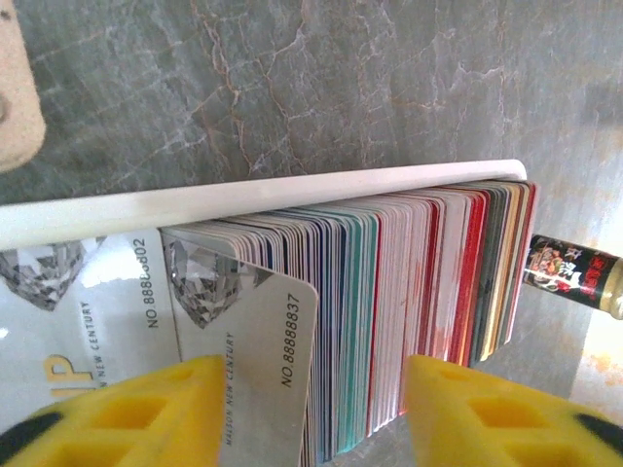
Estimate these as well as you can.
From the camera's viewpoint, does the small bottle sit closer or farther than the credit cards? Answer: farther
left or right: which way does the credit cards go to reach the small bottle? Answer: right
